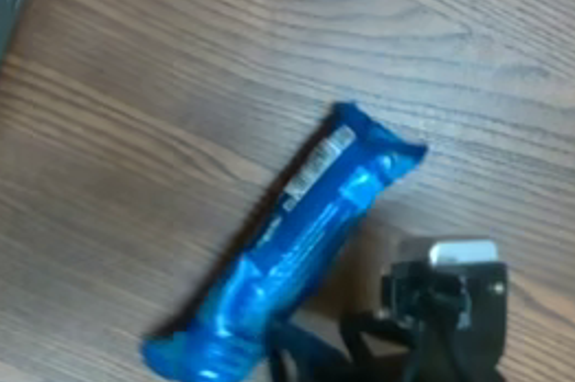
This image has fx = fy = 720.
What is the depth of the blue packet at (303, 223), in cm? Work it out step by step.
Physical size ≈ 17.9 cm
Edge pixels: (180, 381), (381, 125)
Apparent size = √((381 − 180)² + (381 − 125)²) = 325 px
Distance = focal length × physical size ÷ apparent size = 720 × 17.9 ÷ 325 = 39.7 cm
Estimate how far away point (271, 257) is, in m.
0.38
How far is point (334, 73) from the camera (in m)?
0.41
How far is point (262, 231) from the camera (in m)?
0.39
